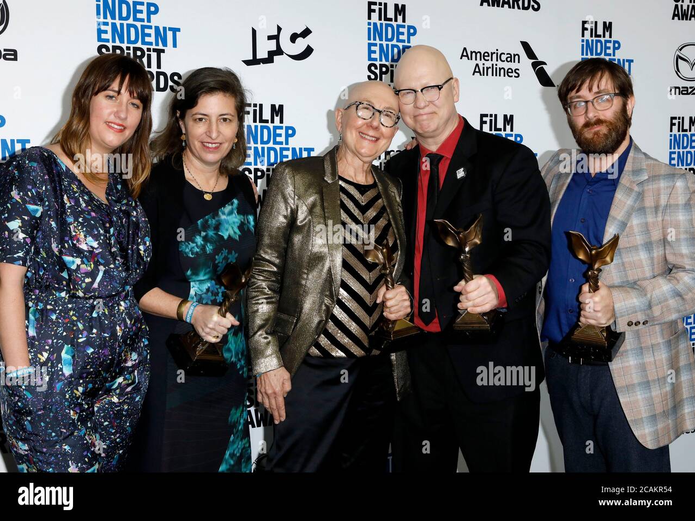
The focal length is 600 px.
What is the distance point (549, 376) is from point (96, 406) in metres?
1.90

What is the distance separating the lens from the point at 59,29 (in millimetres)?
3140

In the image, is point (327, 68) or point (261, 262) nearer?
point (261, 262)

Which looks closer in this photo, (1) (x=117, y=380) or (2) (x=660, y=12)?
(1) (x=117, y=380)

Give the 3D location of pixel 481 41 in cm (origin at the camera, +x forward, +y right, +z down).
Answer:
(400, 89, -146)

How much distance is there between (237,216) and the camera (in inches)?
99.9

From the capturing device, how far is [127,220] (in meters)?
2.28

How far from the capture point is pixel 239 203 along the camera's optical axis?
2.57m

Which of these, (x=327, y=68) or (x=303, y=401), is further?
(x=327, y=68)

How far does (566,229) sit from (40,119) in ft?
8.87

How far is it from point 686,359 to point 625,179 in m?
0.82

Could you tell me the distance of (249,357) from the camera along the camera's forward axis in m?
2.76

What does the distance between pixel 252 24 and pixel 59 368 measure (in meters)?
2.30

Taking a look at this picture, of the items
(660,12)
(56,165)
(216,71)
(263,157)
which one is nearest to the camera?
(56,165)

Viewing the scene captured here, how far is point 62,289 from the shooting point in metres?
2.09

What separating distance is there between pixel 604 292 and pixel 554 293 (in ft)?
1.12

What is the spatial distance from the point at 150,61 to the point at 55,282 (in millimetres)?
1721

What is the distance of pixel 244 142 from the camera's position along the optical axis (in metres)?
2.69

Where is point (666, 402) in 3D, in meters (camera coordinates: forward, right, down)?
(2.51, 1.33, 0.59)

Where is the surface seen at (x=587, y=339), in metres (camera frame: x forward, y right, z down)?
(2.36, 0.94, 0.31)

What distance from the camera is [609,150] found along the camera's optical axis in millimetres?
2551

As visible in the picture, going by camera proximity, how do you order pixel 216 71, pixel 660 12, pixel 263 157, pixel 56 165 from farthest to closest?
1. pixel 660 12
2. pixel 263 157
3. pixel 216 71
4. pixel 56 165

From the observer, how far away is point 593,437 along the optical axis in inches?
103
